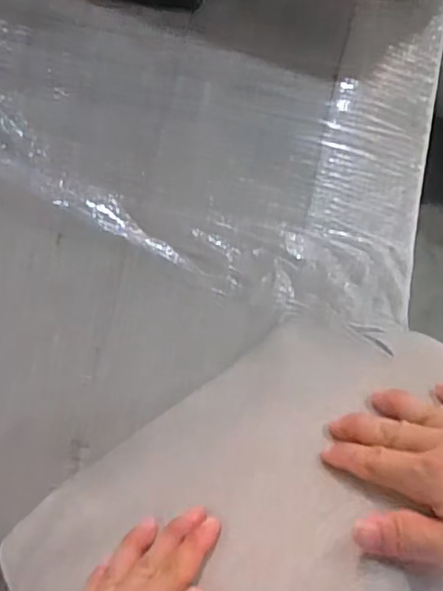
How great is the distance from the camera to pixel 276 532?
0.40 meters

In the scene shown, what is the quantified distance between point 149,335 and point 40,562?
0.679 feet

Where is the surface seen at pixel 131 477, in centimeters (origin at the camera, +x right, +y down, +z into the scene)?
(-7.7, 15.5, 49.5)

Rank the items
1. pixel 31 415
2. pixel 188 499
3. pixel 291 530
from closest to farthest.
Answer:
1. pixel 291 530
2. pixel 188 499
3. pixel 31 415

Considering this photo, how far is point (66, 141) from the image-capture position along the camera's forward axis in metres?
0.54

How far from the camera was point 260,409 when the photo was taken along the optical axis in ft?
1.58

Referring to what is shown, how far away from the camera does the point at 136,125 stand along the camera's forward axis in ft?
1.83

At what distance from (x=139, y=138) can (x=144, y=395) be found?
0.813ft

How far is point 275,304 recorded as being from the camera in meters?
0.53

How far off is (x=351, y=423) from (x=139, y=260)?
242 mm

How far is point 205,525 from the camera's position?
0.41 metres

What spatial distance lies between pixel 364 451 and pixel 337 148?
0.983ft

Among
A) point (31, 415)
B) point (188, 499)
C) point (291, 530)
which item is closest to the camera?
point (291, 530)

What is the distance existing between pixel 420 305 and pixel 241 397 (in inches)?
33.82

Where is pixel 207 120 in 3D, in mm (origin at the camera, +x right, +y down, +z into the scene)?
(-14, -172, 560)

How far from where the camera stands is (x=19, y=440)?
20.70 inches

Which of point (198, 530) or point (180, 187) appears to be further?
point (180, 187)

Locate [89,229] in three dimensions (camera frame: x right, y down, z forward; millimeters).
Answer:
(-124, -63, 536)

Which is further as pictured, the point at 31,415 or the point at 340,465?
the point at 31,415

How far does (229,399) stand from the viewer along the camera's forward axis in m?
0.50

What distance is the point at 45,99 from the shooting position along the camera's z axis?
0.55 meters

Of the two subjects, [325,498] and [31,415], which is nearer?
[325,498]

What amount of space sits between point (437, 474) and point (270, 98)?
0.38m
